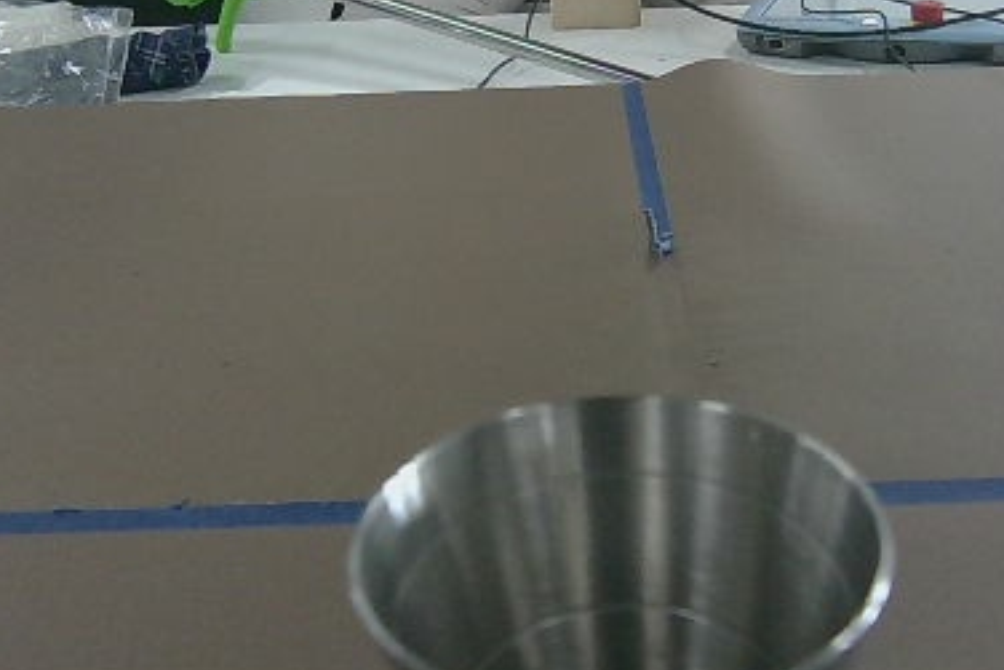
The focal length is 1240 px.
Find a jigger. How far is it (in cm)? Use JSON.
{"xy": [615, 596], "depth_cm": 13.6}
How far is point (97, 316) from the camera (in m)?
0.433
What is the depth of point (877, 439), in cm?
33.8
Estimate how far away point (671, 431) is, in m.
0.132
